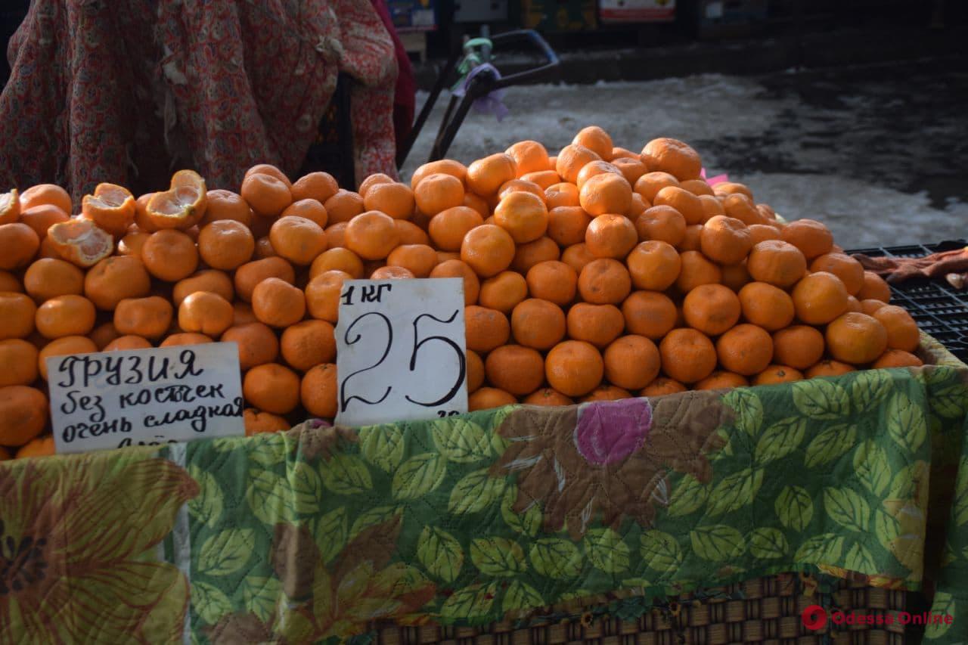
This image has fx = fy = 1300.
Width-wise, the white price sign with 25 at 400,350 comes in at 0.13 m.
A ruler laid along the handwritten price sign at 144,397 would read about 0.19 m.
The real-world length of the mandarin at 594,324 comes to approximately 0.06 m.
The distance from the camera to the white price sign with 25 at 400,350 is 1.32 m.
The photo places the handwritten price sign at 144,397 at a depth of 1.27 m.
